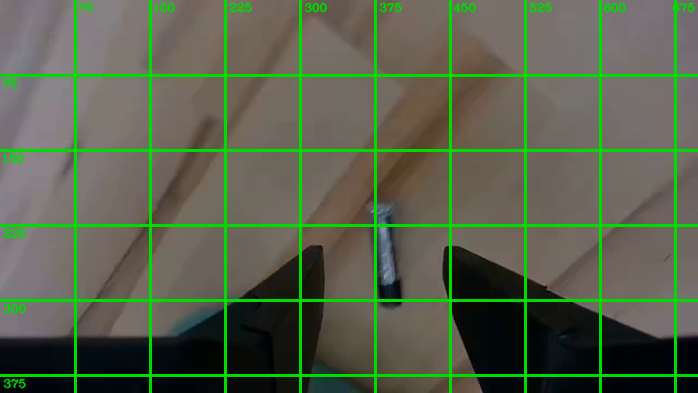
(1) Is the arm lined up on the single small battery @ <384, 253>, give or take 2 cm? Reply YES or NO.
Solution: YES
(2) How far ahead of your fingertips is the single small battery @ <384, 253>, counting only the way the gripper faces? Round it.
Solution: roughly 2 cm
